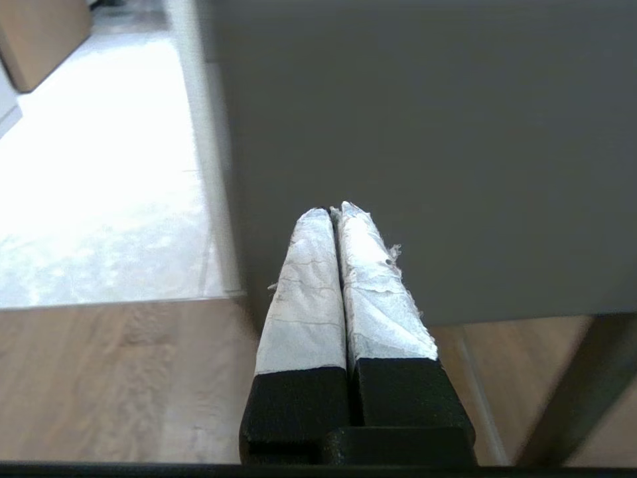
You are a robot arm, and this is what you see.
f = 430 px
Operator: From the camera, how far is the spot at pixel (401, 170)?
[1] 233 millimetres
[2] 385 millimetres
Robot: [1] 233 millimetres
Operator: What's the distance from my viewpoint to the spot at pixel (598, 207)?
[1] 126 millimetres
[2] 268 millimetres
Robot: [2] 268 millimetres
Operator: the camera and the spot at pixel (485, 424) more than 2000 millimetres apart?
[1] No
[2] Yes
Robot: [1] No
Operator: Of the spot at pixel (381, 107) and the spot at pixel (83, 141), which has the smaller depth?
[1] the spot at pixel (83, 141)
[2] the spot at pixel (381, 107)
Robot: [2] the spot at pixel (381, 107)
Operator: Find the depth of the spot at pixel (101, 327).
[1] 366 millimetres
[2] 601 millimetres
[3] 223 millimetres
[4] 986 millimetres
Robot: [4] 986 millimetres
Operator: Give me the depth of the spot at pixel (110, 107).
[1] 5339 millimetres
[2] 1887 millimetres
[3] 3174 millimetres
[4] 8983 millimetres
Robot: [2] 1887 millimetres
Operator: Next, the distance between the spot at pixel (110, 107) and the spot at pixel (381, 107).
[1] 2918 millimetres
[2] 2012 millimetres
Robot: [2] 2012 millimetres
